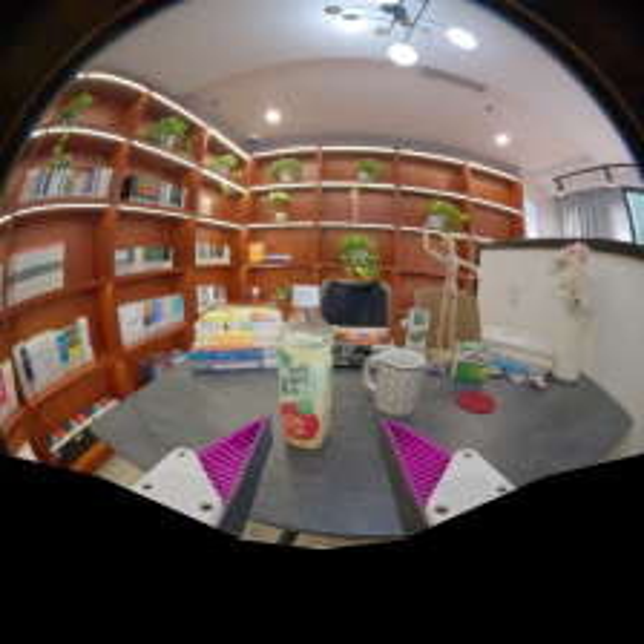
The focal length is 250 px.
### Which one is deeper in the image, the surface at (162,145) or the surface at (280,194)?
The surface at (280,194).

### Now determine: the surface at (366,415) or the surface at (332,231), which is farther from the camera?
The surface at (332,231).

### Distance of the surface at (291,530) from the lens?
0.19 m.

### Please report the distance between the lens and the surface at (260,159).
2.46 m.

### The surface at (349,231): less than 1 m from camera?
No.

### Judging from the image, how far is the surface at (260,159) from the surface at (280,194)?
0.63 m.

